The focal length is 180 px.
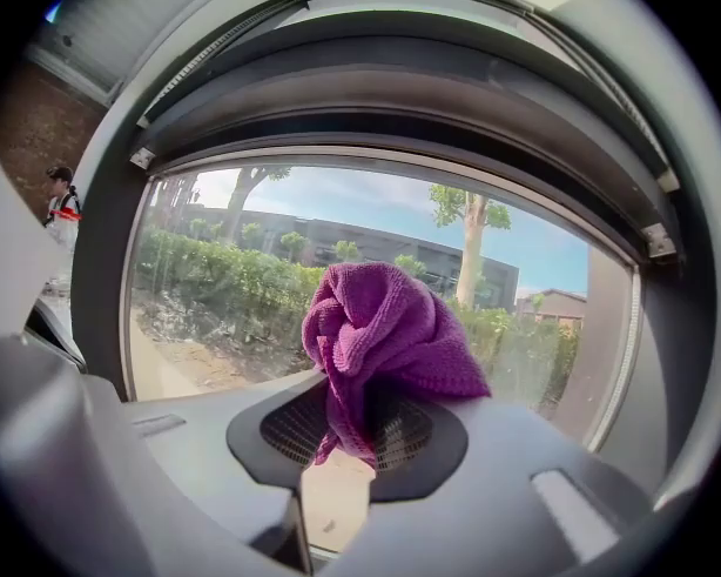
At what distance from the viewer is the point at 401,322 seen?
0.267 feet

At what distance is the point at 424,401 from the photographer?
6.6 cm

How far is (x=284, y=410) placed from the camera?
0.202 feet

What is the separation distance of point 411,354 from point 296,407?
5.8 centimetres

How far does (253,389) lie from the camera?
65 mm

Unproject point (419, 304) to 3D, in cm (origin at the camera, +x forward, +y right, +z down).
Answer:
(8.1, 2.8, 0.8)

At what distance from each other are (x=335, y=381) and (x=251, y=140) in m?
0.251

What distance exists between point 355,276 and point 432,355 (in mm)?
53

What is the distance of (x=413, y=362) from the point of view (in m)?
0.082

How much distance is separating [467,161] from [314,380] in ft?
0.693

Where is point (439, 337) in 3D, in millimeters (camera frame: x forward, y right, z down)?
(77, 37, 23)

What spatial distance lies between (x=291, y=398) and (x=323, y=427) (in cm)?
4.6

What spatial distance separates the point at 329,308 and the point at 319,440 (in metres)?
0.082

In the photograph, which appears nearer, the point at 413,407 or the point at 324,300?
the point at 413,407

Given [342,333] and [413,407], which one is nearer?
[413,407]

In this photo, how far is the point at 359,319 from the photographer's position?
0.085m

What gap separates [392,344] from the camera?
8.1 cm

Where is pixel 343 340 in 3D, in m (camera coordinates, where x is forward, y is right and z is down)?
(0.086, -0.008, 0.026)

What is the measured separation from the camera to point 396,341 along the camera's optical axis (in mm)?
81

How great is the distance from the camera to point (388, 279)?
0.279ft
